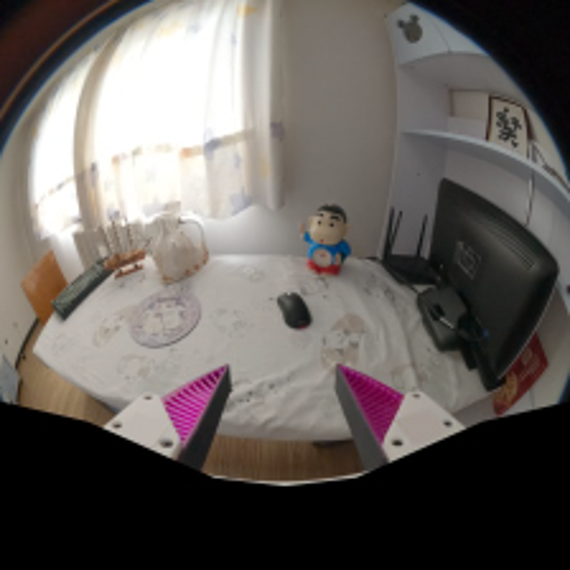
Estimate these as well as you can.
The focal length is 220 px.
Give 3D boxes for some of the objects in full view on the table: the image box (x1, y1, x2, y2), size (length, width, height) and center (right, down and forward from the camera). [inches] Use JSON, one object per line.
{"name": "black computer mouse", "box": [277, 293, 310, 328], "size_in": [4.4, 2.3, 1.1], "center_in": [0.8, 2.4, 22.7]}

